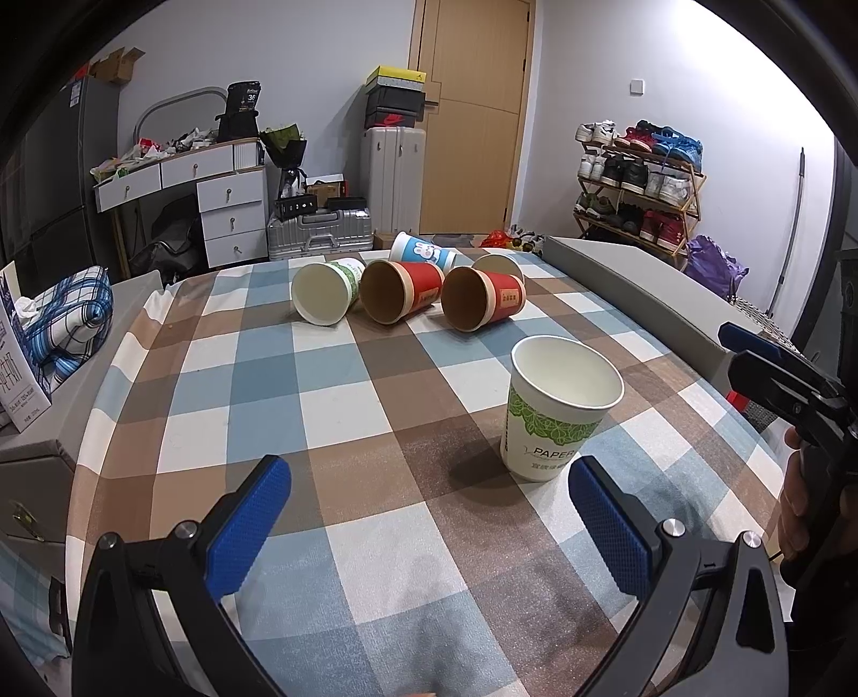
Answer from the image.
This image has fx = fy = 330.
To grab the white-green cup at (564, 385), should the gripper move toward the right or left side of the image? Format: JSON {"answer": "right"}
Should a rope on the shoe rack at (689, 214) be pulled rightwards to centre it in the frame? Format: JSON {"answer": "no"}
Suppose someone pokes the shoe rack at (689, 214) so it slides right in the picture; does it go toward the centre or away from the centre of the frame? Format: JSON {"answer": "away from the centre"}
